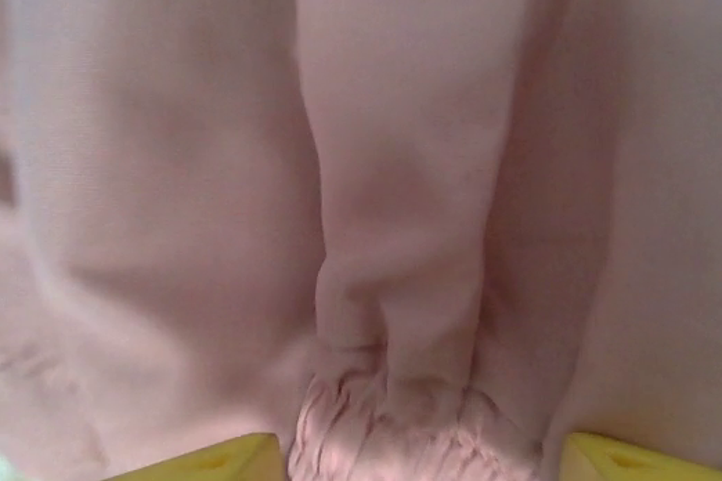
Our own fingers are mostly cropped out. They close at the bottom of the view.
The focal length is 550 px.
(1) Could you tell me the side and height adjustment to line the gripper up with the pink shorts at (430, 194)? Say it as you would aloud.
Solution: Zero centimetres right / four centimetres up.
(2) Let me know the depth of the pink shorts at (430, 194). Say it as you would aloud.
Solution: Nine centimetres.
